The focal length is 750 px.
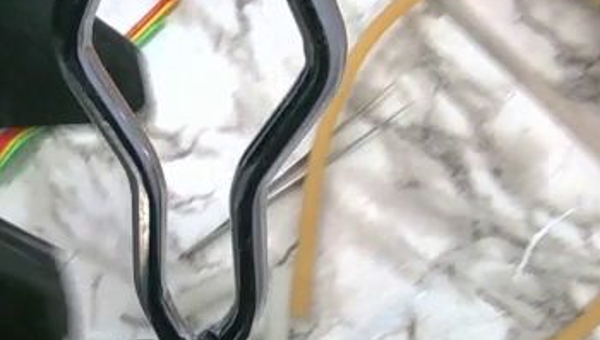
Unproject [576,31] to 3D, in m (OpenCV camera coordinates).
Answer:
(0.120, -0.059, 0.346)

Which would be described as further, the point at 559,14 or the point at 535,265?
the point at 559,14

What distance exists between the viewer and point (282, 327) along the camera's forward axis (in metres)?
0.325

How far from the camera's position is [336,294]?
32.7 centimetres

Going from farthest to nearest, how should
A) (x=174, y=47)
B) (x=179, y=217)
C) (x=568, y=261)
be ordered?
(x=174, y=47) > (x=179, y=217) > (x=568, y=261)

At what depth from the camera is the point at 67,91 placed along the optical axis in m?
0.129

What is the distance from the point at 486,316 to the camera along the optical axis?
1.041 ft

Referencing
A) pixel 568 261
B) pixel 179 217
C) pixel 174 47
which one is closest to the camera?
pixel 568 261

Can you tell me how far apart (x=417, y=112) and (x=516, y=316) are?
9.9 centimetres

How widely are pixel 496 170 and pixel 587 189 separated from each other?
3.8cm

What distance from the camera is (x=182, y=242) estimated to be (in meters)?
0.342

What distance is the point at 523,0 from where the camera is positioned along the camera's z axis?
1.157 ft

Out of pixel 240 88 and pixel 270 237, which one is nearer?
pixel 270 237

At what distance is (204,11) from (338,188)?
0.364 ft

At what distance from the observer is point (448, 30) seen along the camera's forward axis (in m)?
0.353

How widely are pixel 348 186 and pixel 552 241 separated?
0.294 feet

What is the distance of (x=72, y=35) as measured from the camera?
101mm

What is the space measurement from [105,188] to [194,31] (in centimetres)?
8.7

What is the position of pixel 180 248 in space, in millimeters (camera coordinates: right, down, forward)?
(-56, 36, 342)

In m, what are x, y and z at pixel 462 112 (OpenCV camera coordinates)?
(0.071, -0.024, 0.342)

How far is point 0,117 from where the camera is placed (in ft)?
0.433

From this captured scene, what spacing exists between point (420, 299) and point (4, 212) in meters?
0.205
